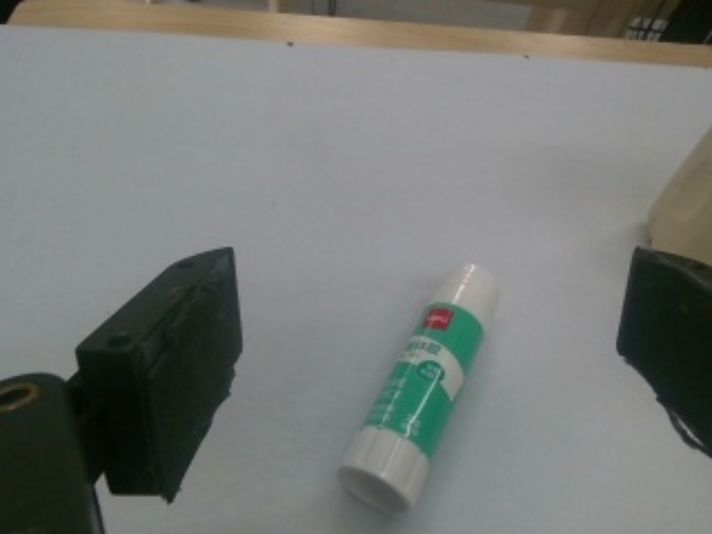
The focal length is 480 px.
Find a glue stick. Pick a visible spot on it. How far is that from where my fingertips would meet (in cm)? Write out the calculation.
Where the fingertips would meet: pixel (424, 294), depth ≈ 11.2 cm
Glue stick: pixel (421, 386), depth ≈ 15.7 cm
Ahead = object depth - fingertip depth = 15.7 - 11.2 = 4.5 cm
Right of the fingertips ≈ 0.3 cm
Down from the fingertips ≈ 3.2 cm
Total distance = sqrt(ahead^2 + right^2 + down^2) = sqrt(4.5^2 + 0.3^2 + 3.2^2) = 5.5 cm
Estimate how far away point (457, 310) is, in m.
0.180
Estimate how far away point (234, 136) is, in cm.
27.0
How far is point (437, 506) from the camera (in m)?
0.156
